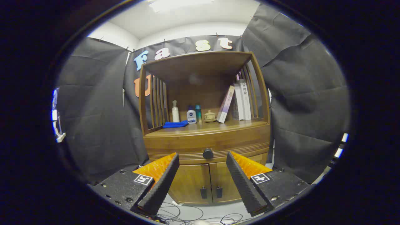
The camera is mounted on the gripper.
The estimated depth of the wooden cabinet near x=206, y=140 from the camera is 359 millimeters.
The offset in depth of the spot at x=177, y=75 relative to the spot at x=203, y=185 is 278 millimeters.
The estimated depth of the blue cloth near x=175, y=124 from the camera is 608 millimeters.
In this photo, of the spot at x=221, y=65 and the drawer near x=187, y=145, the more distant one is the spot at x=221, y=65.
The distance between the lens and the spot at x=240, y=136 is 351 millimeters.
The spot at x=124, y=74 is at a depth of 908 millimeters.
